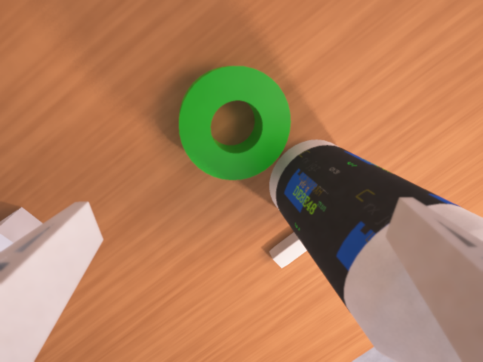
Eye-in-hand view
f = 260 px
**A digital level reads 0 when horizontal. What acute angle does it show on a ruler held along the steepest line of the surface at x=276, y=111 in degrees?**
0°

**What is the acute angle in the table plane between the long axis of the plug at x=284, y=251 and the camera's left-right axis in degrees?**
37°

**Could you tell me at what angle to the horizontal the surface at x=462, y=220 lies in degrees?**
90°

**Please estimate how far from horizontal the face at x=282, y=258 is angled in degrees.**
2°

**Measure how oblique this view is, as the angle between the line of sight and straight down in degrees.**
27°

